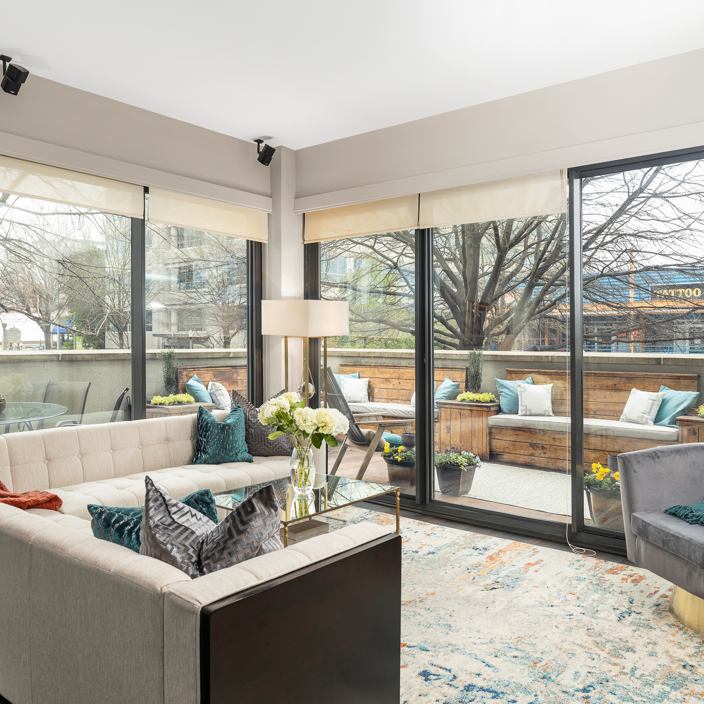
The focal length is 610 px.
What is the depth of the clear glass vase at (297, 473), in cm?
311.5
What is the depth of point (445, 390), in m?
4.371
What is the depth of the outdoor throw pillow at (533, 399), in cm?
395.5
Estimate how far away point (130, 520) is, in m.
1.614
